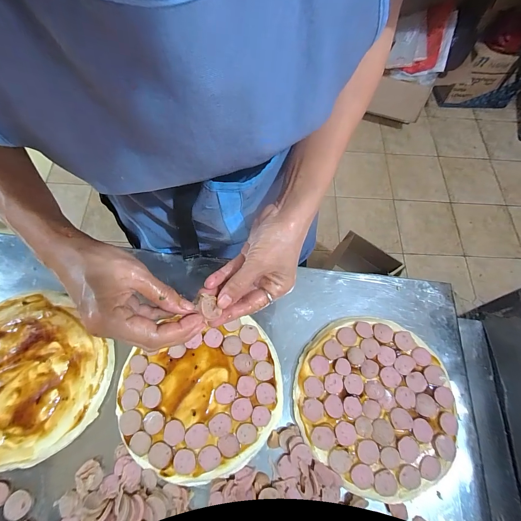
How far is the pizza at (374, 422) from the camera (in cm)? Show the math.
Edge pixels: (377, 318), (378, 501)
Physical span ≈ 22.5 cm
Span in the image = √((378 - 377)² + (501 - 318)²) = 183 px
Focal length ≈ 280 px
Distance from the camera = focal length · physical span / span in the image = 280 · 22.5 / 183 = 34.4 cm
